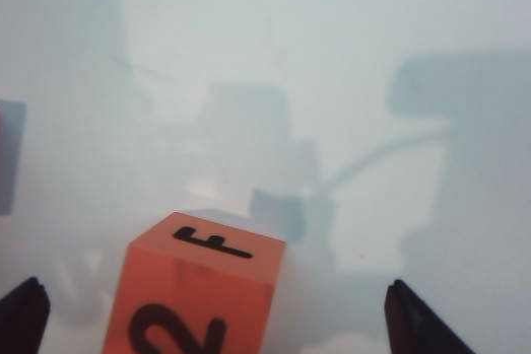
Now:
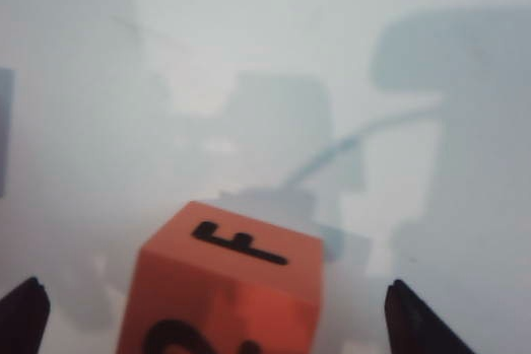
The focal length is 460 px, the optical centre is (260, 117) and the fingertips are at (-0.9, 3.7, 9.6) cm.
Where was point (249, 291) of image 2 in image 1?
[217, 277]
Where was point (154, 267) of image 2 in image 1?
[140, 260]
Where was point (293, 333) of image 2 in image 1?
[252, 310]
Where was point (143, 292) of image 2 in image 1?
[130, 282]
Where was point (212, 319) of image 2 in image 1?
[186, 301]
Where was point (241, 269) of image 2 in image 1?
[212, 260]
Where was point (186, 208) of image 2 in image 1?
[170, 217]
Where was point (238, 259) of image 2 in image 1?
[210, 253]
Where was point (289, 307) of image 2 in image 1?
[250, 289]
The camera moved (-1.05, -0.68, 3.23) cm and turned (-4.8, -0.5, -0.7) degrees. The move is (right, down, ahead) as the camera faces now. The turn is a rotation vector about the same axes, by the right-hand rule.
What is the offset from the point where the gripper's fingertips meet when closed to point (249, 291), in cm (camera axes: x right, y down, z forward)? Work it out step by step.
In image 1: (217, 277)
Lens distortion: small
With the camera's turn undone = (217, 277) rotated by (4.8, 0.5, 0.7) degrees = (220, 234)
Shift in y = 234 − 291 = -57 px
Pixels from centre = 234 − 117 = 117 px
Depth = (focal length × move down − pixels from centre × move ahead) / shift = (460 × (-0.68) − 117 × 3.23) / (-57) = (-312.8 − 377.91) / (-57) = -690.71 / (-57) = 12.1 cm
Right of the camera = (x − centre x) × depth / focal length = (249 − 260) × 12.1 / 460 = -0.3 cm
Down from the camera = (y − centre y) × depth / focal length = (291 − 117) × 12.1 / 460 = 4.6 cm
Offset = (right, down, depth) − fingertips = (-0.3, 4.6, 12.1) − (-0.9, 3.7, 9.6) = (0.6, 0.9, 2.5) cm
Between the fingers? no
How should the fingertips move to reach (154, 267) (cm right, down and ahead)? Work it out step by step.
In image 1: (140, 260)
Lens distortion: small
With the camera's turn undone = (140, 260) rotated by (4.8, 0.5, 0.7) degrees = (145, 217)
Shift in y = 217 − 267 = -50 px
Pixels from centre = 217 − 117 = 100 px
Depth = (focal length × move down − pixels from centre × move ahead) / shift = (460 × (-0.68) − 100 × 3.23) / (-50) = (-312.8 − 323) / (-50) = -635.8 / (-50) = 12.7 cm
Right of the camera = (x − centre x) × depth / focal length = (154 − 260) × 12.7 / 460 = -2.9 cm
Down from the camera = (y − centre y) × depth / focal length = (267 − 117) × 12.7 / 460 = 4.1 cm
Offset = (right, down, depth) − fingertips = (-2.9, 4.1, 12.7) − (-0.9, 3.7, 9.6) = (-2.0, 0.4, 3.1) cm
Between the fingers? no
